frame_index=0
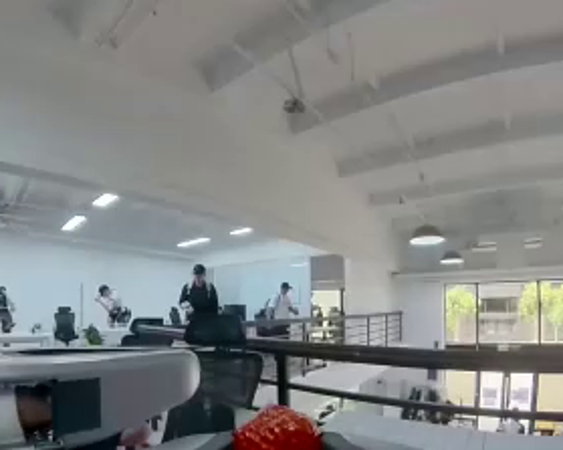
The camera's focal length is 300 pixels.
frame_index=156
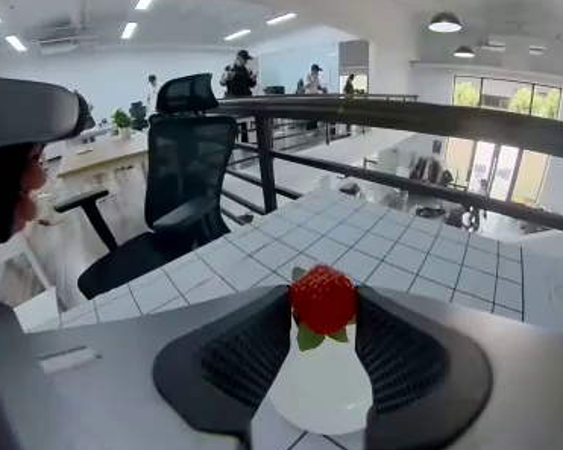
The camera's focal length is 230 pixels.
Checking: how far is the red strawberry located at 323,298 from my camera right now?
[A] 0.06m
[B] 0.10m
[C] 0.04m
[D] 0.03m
[B]
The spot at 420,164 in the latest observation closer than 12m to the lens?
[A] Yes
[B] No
[A]
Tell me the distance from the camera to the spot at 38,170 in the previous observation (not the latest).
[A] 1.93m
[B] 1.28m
[A]
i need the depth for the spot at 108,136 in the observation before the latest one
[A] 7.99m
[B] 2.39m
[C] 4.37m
[B]
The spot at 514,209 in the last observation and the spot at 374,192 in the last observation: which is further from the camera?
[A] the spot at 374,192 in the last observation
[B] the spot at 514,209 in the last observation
[A]
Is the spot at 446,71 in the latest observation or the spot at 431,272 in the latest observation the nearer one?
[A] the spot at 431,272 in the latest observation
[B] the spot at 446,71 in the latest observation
[A]
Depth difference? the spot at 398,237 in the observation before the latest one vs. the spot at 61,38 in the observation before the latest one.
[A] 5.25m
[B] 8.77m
[A]
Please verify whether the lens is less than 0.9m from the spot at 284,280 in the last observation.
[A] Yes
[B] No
[A]
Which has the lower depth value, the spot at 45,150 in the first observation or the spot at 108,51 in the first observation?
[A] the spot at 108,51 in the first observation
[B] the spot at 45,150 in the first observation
[B]
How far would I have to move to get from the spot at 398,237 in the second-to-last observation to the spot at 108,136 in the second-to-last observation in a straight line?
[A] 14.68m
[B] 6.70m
[B]
